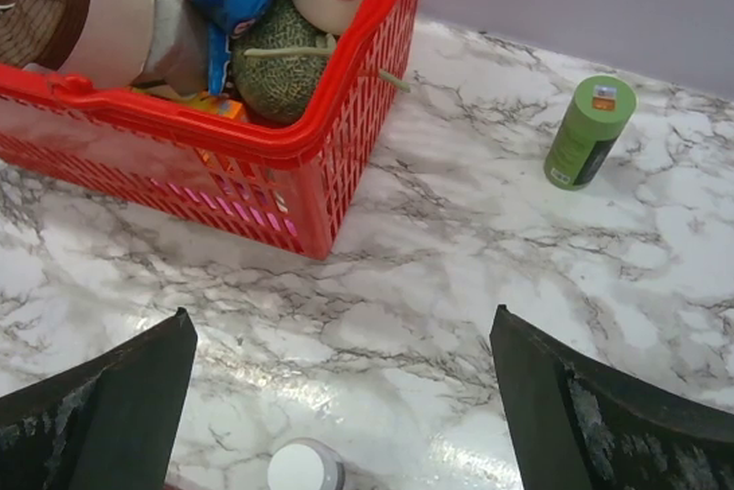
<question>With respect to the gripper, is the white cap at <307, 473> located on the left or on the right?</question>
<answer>Left.</answer>
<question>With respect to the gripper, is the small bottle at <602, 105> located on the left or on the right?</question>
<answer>Right.</answer>
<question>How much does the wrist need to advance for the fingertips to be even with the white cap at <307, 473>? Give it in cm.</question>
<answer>3 cm.</answer>
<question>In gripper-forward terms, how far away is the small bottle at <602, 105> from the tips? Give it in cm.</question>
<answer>29 cm.</answer>
